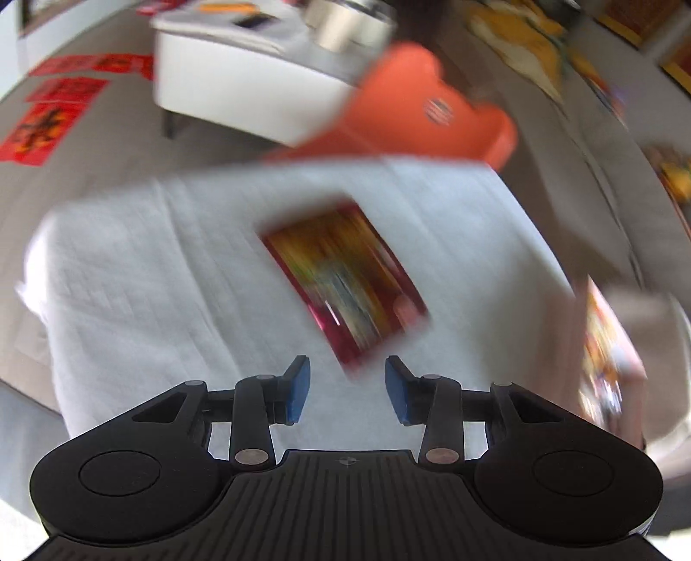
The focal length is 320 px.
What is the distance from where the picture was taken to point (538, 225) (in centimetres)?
75.0

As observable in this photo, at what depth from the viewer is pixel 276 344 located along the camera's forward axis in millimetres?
204

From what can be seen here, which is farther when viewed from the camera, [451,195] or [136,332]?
[451,195]

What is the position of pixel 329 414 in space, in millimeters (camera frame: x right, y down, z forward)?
(-11, 84, 197)

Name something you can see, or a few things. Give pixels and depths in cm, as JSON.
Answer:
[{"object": "dark red snack packet", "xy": [345, 284], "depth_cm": 23.2}]

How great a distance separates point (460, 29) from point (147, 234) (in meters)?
2.254

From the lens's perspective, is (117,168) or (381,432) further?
(117,168)

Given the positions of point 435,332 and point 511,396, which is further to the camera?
point 435,332

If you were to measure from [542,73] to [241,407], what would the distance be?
2042mm

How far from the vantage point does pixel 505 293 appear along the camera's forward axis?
31.6 centimetres

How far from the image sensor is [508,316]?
0.304 metres

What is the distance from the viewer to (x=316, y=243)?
0.789 feet

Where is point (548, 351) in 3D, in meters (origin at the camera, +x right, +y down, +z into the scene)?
(0.217, 0.071, 0.294)

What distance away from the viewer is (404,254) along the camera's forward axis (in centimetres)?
28.0

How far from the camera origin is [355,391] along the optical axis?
211 mm

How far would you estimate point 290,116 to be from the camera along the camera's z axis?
2.305 ft

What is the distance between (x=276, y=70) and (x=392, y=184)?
509 millimetres

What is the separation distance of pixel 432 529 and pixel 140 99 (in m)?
1.319
